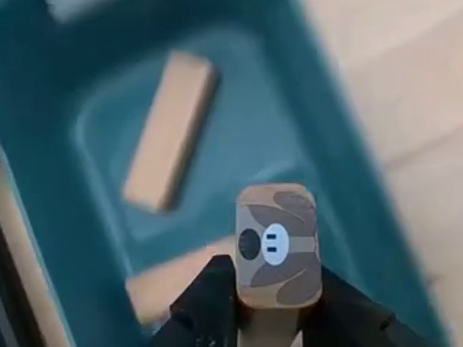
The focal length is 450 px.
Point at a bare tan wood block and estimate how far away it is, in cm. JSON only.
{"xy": [181, 102], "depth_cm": 22.5}
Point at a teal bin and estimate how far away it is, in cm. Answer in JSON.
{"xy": [46, 72], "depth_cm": 21.9}
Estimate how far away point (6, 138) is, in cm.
20.6
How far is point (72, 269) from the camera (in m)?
0.21
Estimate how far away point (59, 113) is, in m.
0.24
